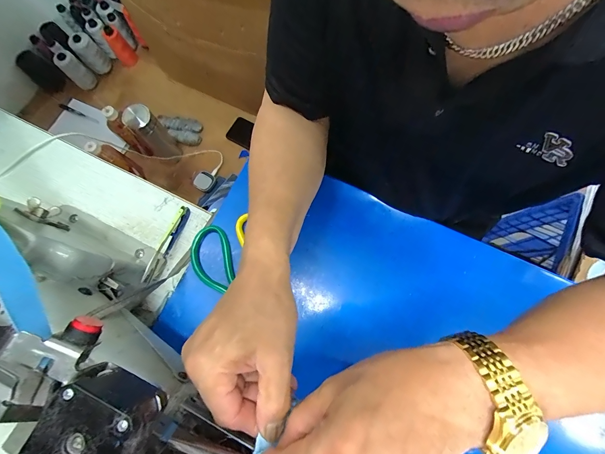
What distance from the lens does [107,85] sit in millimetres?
875

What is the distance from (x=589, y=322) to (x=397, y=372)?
0.440ft

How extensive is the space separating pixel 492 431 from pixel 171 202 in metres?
0.440

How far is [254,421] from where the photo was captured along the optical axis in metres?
0.204

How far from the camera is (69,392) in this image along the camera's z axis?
0.135 m

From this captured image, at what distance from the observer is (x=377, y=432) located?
0.473 feet

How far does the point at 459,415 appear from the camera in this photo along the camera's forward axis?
160mm

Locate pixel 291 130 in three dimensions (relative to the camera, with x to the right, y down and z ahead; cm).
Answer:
(-1.3, -10.4, 30.9)

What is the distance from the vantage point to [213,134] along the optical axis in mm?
897

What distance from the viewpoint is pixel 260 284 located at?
21.3 centimetres

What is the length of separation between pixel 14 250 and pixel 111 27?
898mm

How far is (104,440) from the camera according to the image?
0.129 metres

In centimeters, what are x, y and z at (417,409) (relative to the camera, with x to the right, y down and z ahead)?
(6.1, 9.7, 15.3)

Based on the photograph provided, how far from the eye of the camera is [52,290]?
10.13 inches

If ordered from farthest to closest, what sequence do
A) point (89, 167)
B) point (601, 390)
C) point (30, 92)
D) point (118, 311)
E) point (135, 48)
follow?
point (135, 48) → point (30, 92) → point (89, 167) → point (118, 311) → point (601, 390)

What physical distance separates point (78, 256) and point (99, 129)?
0.818 meters

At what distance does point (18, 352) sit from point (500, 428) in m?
0.255

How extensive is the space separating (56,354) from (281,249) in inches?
5.90

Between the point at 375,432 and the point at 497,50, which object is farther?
the point at 497,50

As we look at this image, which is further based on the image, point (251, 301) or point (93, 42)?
point (93, 42)

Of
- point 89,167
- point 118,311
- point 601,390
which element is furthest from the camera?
point 89,167

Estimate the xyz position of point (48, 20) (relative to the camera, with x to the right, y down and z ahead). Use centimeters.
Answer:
(-70.5, -57.3, 79.2)

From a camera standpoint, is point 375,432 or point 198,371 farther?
point 198,371
